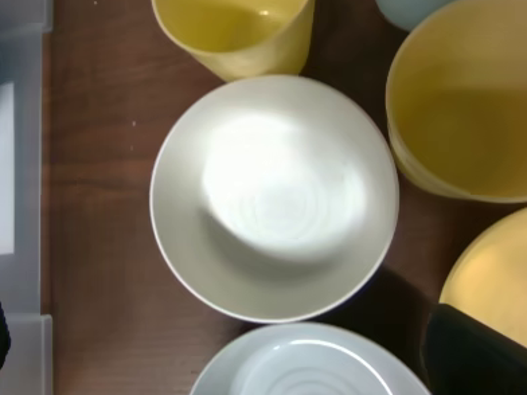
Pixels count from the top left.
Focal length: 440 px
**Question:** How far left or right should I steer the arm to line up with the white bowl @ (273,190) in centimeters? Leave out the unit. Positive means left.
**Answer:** -3.6

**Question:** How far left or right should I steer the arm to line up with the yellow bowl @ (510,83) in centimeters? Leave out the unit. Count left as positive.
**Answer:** -13.3

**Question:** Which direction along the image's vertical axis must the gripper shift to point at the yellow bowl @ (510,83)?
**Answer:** up

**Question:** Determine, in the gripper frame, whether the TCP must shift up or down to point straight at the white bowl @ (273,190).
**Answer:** down

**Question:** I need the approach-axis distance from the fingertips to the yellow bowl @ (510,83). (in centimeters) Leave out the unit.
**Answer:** 12.1

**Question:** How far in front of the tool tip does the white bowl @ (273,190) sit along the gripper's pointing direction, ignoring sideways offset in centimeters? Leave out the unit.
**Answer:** 15.4

